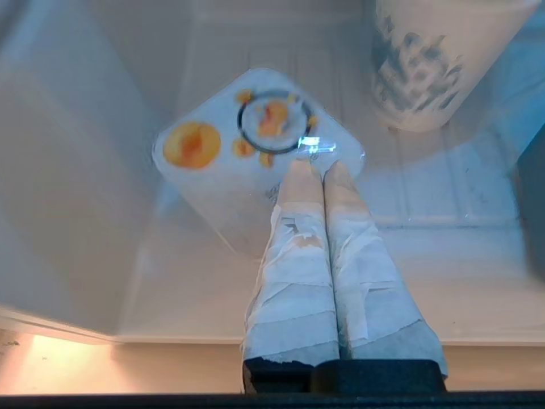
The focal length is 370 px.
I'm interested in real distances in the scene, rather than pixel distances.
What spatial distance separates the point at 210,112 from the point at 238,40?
0.132 m

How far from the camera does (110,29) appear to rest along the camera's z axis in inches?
6.03

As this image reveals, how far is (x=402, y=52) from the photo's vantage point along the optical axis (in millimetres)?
162

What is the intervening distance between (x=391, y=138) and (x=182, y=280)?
136mm

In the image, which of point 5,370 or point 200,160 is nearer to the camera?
point 200,160

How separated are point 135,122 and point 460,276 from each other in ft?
0.559

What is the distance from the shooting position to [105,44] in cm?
15.0

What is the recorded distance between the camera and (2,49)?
0.108 meters

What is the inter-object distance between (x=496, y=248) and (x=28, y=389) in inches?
10.56

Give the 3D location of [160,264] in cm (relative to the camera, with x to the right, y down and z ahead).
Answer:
(-5.5, 3.0, 18.6)

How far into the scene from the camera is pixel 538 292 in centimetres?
16.8

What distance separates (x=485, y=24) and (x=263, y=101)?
90mm

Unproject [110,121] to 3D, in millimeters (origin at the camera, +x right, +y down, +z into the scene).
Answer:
(-67, -34, 157)

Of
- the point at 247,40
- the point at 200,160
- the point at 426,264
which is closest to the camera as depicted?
the point at 200,160

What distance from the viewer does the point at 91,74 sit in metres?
0.143

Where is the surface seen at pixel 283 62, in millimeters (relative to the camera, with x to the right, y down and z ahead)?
(7, -91, 237)

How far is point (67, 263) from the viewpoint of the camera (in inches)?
5.52

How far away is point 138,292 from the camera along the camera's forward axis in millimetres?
182

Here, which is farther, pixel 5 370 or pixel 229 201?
pixel 5 370

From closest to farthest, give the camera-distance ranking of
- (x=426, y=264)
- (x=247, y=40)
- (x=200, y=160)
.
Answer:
(x=200, y=160) < (x=426, y=264) < (x=247, y=40)

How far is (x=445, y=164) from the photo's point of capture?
19.8cm

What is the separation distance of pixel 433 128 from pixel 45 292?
199 millimetres
